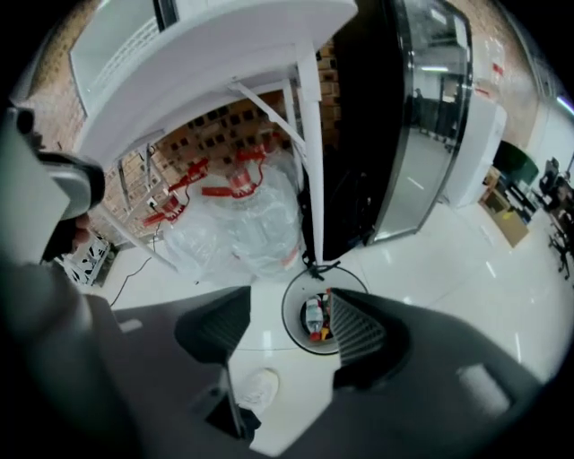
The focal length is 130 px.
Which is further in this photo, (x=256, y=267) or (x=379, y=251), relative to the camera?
(x=379, y=251)

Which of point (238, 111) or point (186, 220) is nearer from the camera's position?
point (186, 220)

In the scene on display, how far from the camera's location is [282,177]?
373 millimetres

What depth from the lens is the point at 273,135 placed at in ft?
1.781

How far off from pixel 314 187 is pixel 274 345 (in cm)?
63.9

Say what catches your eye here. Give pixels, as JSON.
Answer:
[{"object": "bin", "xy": [290, 324]}, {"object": "bottles", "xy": [312, 316]}]

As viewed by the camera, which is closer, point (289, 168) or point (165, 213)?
point (165, 213)

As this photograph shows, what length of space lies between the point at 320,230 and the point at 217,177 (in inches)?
21.54

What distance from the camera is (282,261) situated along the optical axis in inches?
17.48

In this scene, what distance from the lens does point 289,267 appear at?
504mm

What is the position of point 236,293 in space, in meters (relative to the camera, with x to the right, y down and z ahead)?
(-0.032, 0.042, 0.074)

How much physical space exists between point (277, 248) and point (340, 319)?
319mm

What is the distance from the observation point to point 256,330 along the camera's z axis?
51.6cm

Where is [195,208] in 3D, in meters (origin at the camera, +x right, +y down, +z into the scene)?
(-0.302, -0.054, 0.392)

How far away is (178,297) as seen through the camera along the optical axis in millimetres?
666

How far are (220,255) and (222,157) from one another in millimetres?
540

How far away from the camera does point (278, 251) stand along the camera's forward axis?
0.397 metres

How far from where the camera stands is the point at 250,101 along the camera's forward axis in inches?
18.74
